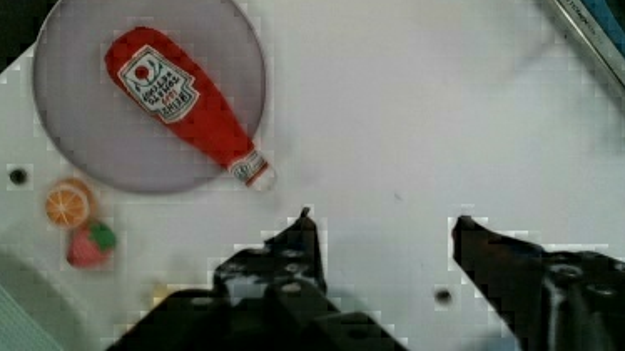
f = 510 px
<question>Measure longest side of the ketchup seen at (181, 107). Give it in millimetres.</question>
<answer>208 mm.</answer>
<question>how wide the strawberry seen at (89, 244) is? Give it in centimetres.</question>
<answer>4.3 cm.</answer>
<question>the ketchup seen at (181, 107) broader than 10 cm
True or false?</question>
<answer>False.</answer>
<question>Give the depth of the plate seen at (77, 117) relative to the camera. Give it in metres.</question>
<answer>0.521 m.</answer>
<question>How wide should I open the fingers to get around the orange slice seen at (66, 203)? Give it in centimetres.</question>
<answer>4.7 cm.</answer>
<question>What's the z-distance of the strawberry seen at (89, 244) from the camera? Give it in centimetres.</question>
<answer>53.3 cm.</answer>
